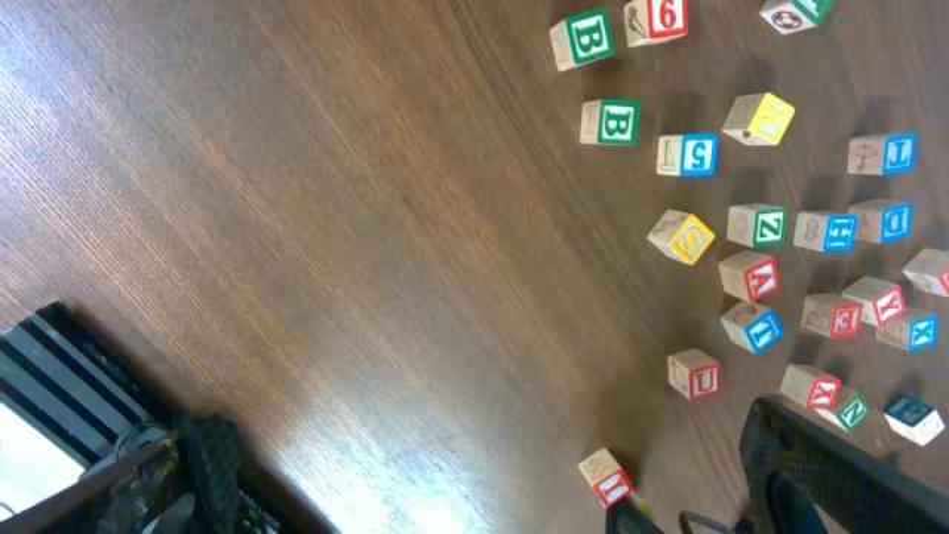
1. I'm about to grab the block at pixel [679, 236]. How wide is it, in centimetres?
4.1 centimetres.
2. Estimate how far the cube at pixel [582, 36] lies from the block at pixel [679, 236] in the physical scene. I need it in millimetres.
164 millimetres.
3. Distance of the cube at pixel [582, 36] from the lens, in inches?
12.6 inches.
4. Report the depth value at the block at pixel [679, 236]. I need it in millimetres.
370 millimetres.
